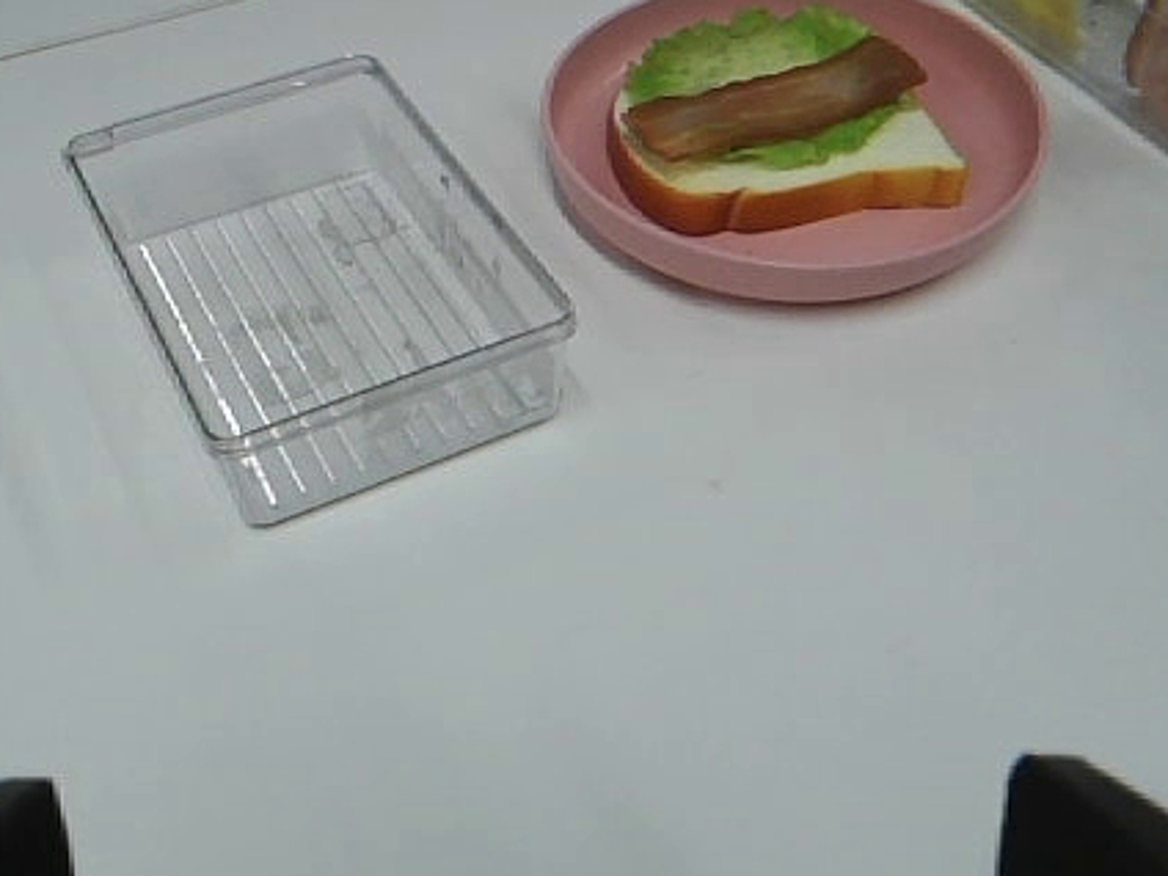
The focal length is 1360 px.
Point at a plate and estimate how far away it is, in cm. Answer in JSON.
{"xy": [866, 254], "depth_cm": 54.9}
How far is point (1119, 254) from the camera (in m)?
0.55
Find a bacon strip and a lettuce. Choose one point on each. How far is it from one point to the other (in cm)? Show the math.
Bacon strip: at (791, 103), depth ≈ 56.9 cm
Lettuce: at (701, 56), depth ≈ 60.1 cm
Difference in the image plane ≈ 4.5 cm
Depth difference = 60.1 - 56.9 = 3.2 cm
Distance = √(difference in the image plane² + depth difference²) = √(4.5² + 3.2²) = 5.5 cm
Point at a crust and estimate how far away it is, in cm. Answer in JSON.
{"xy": [921, 185], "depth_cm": 56.1}
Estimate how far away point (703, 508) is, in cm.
47.0
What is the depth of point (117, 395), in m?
0.51
